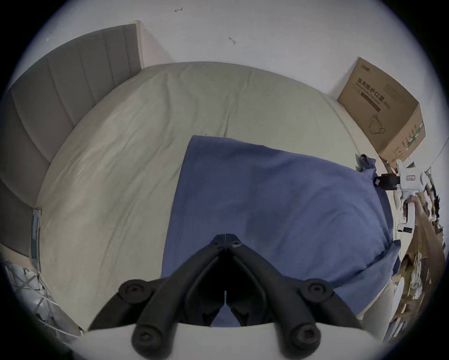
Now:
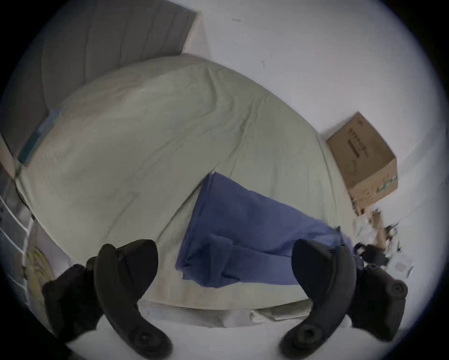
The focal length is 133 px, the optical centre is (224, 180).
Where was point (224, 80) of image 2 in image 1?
[190, 79]
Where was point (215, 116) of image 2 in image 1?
[171, 148]
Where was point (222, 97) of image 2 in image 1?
[184, 106]
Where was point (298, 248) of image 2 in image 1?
on the gripper
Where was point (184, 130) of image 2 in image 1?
[126, 205]
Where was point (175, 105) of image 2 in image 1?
[115, 162]
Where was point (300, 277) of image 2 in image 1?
on the gripper
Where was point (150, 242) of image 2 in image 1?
on the gripper
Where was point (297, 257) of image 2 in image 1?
on the gripper
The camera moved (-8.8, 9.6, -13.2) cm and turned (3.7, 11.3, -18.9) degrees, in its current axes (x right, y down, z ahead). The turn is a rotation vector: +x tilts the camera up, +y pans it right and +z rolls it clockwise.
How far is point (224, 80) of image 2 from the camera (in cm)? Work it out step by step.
Match in image 1: (190, 79)
Lens distortion: too large to triangulate
Depth ≈ 58.3 cm
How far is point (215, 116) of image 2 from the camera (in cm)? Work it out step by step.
Match in image 1: (171, 148)
Lens distortion: too large to triangulate
Depth ≈ 33.6 cm
